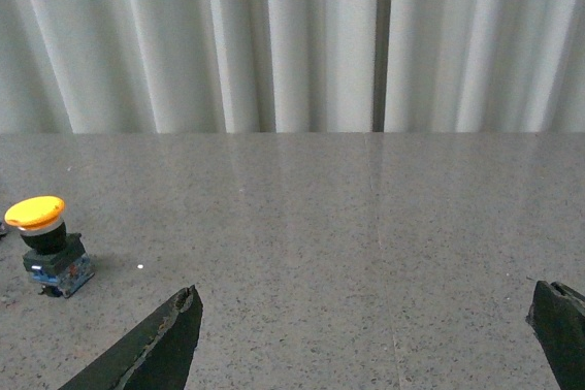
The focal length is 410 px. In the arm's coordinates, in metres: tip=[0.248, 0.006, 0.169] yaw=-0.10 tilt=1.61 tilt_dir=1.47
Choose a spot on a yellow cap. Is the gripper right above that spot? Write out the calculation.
Yellow cap: at (35, 213)
Spot straight below the gripper: below the image
Gap right in the image ≈ -0.225 m
Gap up in the image ≈ 0.186 m
Image right, in the arm's axes = (cos(yaw), sin(yaw)) = (cos(-0.10), sin(-0.10)) = (0.995, -0.100)
Image up, in the arm's axes = (-sin(yaw), cos(yaw)) = (0.100, 0.995)
Move = gap right × image right + gap up × image up = -0.225 × (0.995, -0.100) + 0.186 × (0.100, 0.995) = (-0.205, 0.208) m
Goal = tip + move = (0.248, 0.006) + (-0.205, 0.208) = (0.043, 0.214) m
Length of the move = √((-0.205)² + 0.208²) = 0.292 m
Lined up (within 0.02 m)? 0.292 ≥ 0.02, so no
